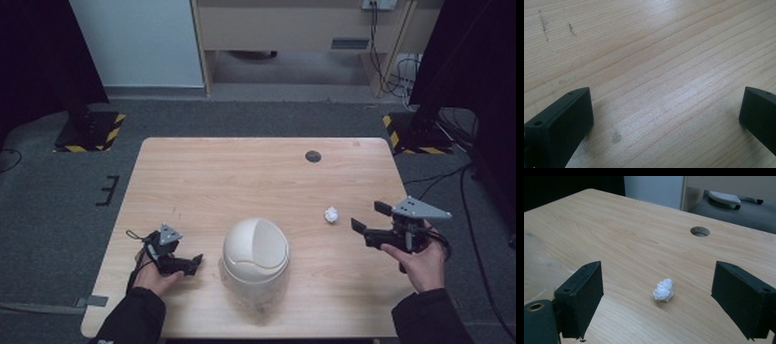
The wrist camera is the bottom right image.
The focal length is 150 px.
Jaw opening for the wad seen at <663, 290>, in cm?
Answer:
approx. 2.8 cm
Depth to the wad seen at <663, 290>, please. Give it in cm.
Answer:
approx. 23.2 cm
